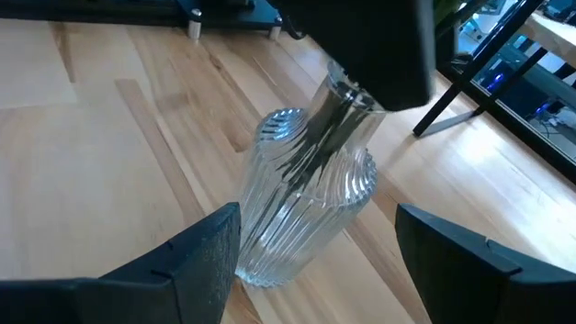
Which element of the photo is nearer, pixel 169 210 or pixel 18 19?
pixel 169 210

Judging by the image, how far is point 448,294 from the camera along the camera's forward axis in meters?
0.076

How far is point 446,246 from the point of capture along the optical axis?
7.6cm

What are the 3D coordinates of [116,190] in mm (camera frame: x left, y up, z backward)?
(102, -17, -178)

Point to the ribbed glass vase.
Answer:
(303, 195)

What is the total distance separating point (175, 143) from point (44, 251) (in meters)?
0.099

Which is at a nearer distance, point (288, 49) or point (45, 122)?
point (45, 122)

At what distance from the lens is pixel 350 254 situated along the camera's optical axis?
20.7 cm

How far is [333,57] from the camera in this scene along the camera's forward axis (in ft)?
0.217

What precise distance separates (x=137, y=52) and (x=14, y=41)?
0.272ft

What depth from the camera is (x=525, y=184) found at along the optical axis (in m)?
0.369

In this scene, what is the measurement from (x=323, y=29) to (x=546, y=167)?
0.520 metres

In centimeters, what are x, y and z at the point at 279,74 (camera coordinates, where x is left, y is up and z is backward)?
(0.9, 9.7, -33.2)

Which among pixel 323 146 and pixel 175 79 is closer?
pixel 323 146

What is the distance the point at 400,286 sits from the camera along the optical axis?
8.00 inches

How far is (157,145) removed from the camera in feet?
0.692

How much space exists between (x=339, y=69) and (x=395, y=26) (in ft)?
0.113

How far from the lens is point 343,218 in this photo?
117mm
